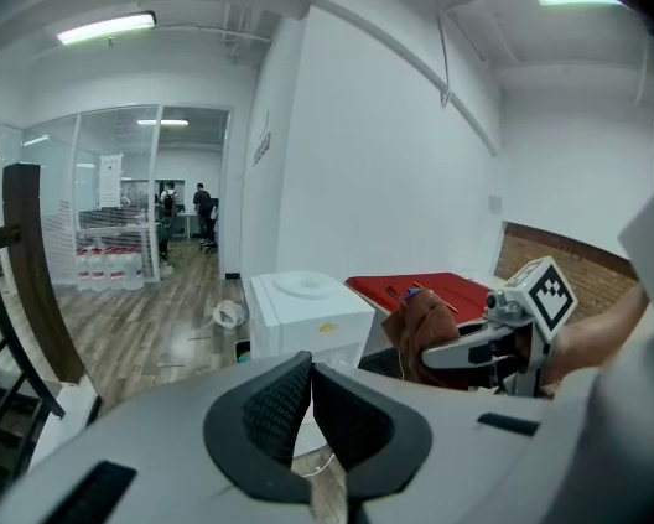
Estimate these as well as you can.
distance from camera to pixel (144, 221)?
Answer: about 175 cm
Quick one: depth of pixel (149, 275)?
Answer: about 190 cm
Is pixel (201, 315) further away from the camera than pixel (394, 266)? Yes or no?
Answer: yes
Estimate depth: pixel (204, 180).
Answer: about 429 cm
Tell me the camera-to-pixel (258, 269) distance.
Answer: about 115 cm
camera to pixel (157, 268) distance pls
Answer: about 195 cm
